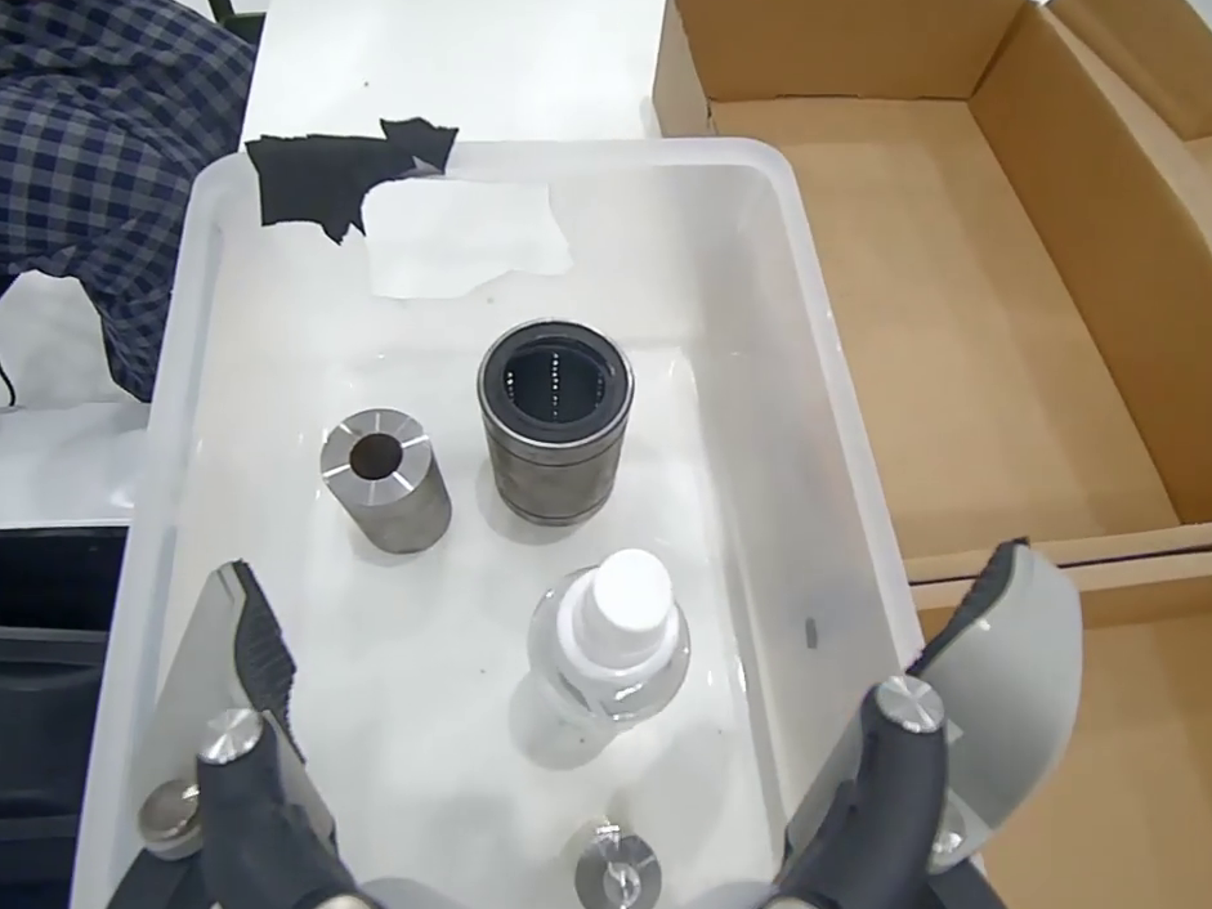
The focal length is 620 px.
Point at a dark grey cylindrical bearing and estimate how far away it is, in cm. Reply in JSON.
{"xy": [558, 389], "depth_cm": 22.3}
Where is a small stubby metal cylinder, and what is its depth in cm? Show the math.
Position in the image: (380, 469)
Edges: (360, 412), (408, 553)
Span in the image = √((408 - 360)² + (553 - 412)²) = 149 px
Physical span ≈ 5.7 cm
Distance = focal length × physical span / span in the image = 620 × 5.7 / 149 = 23.7 cm
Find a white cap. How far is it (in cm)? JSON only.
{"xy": [626, 610], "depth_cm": 10.7}
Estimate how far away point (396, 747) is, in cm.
22.5
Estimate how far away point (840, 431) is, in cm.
16.9
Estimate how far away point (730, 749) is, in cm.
23.1
